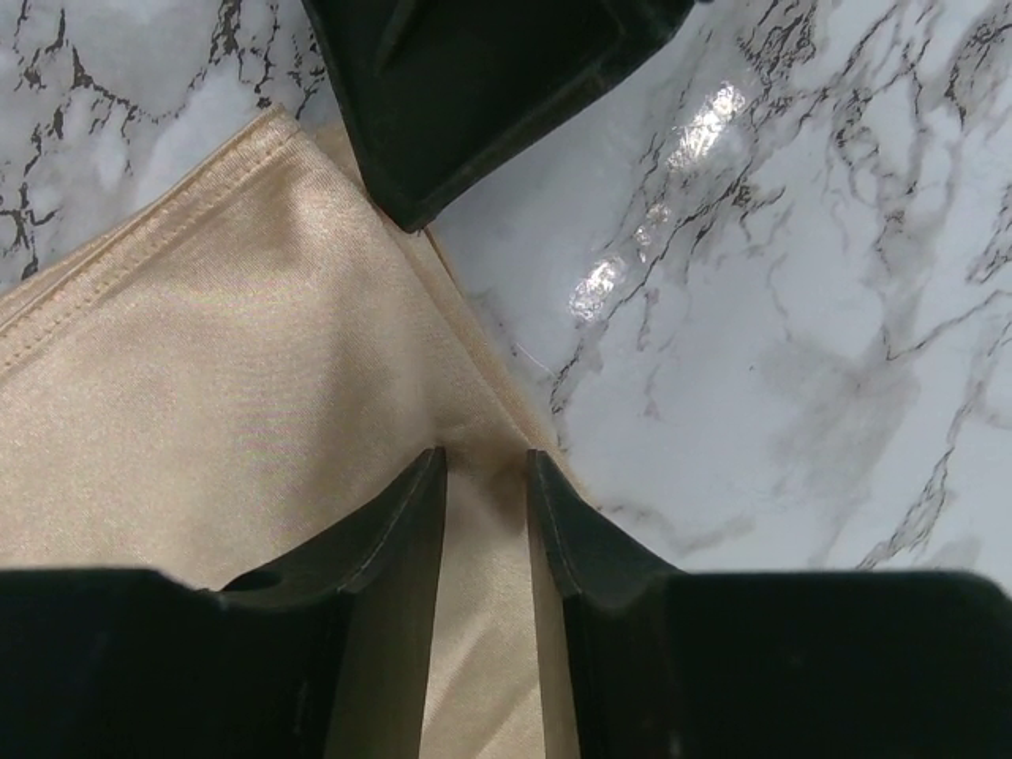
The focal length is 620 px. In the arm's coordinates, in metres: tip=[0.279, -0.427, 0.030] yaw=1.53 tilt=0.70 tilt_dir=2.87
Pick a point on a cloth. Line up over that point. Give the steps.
Cloth: pixel (223, 375)
Going straight down, the gripper lands at: (471, 438)
Offset right in the image ≈ -0.063 m
Offset up in the image ≈ 0.020 m
Image right, in the arm's axes = (cos(yaw), sin(yaw)) = (cos(1.53), sin(1.53)) = (0.041, 0.999)
Image up, in the arm's axes = (-sin(yaw), cos(yaw)) = (-0.999, 0.041)
Move = offset right × image right + offset up × image up = -0.063 × (0.041, 0.999) + 0.020 × (-0.999, 0.041) = (-0.023, -0.062) m
New position = tip + move = (0.279, -0.427) + (-0.023, -0.062) = (0.256, -0.489) m
Distance to move = √((-0.023)² + (-0.062)²) = 0.066 m
Already lined up (within 0.02 m)? 0.066 ≥ 0.02, so no
